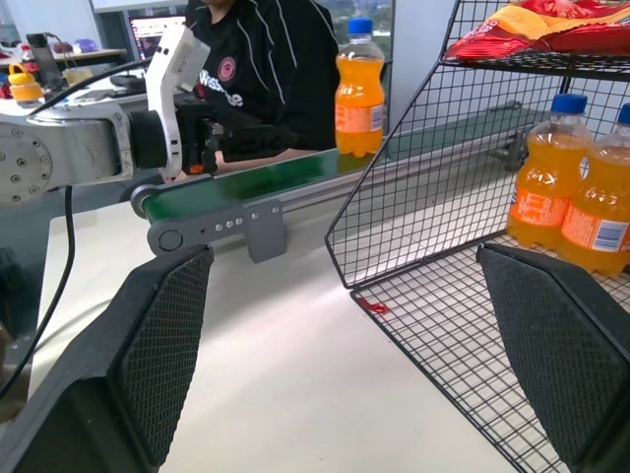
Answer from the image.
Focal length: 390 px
Answer this for the image: the point at 92,299 closer to the camera than the point at 279,387?
no
Which has more distance from the camera: the point at 611,235 or the point at 546,397?
the point at 611,235
Compute the depth of the point at 587,287 in camera coordinates.
7.0 centimeters
